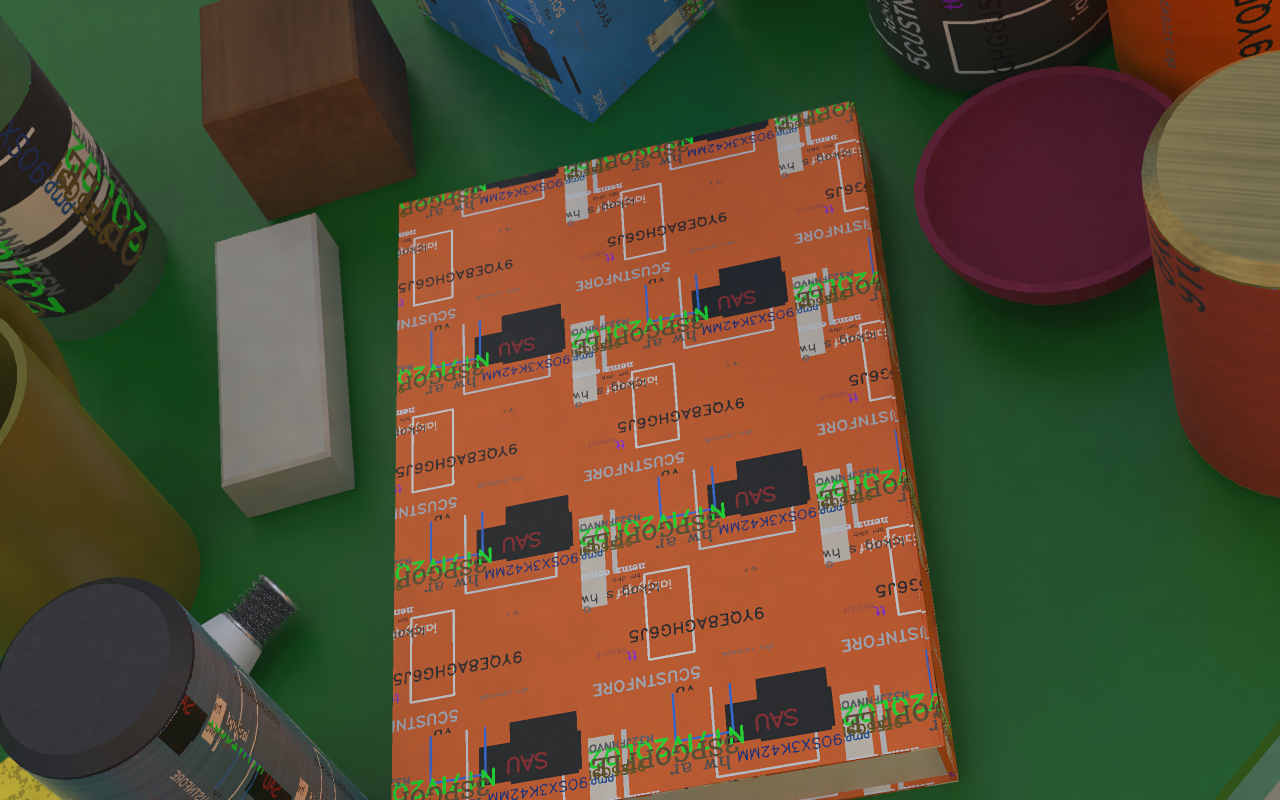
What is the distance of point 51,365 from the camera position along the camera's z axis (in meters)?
0.711

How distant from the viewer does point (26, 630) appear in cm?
54.0

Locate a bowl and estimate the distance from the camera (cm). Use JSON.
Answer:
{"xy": [1043, 185], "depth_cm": 68.9}

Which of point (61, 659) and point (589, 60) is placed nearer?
point (61, 659)

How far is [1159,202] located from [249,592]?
294mm

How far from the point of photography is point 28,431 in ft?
2.020

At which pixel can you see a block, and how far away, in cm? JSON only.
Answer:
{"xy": [282, 367], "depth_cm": 71.1}

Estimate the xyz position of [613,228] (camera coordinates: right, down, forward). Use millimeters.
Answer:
(-8, -54, 702)

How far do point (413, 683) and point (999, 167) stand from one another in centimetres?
24.2

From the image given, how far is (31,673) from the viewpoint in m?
0.533

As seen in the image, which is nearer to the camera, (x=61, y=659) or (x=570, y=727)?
(x=61, y=659)

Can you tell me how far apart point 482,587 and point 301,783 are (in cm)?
9.0

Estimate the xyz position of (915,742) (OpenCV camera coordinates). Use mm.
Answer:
(72, 89, 579)

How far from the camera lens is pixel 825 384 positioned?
0.647 metres

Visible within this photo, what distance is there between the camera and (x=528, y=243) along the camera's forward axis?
0.708 m

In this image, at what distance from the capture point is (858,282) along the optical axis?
0.664 m

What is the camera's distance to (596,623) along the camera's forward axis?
0.626 m

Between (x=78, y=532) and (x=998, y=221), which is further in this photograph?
(x=998, y=221)

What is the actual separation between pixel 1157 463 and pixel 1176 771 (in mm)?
94
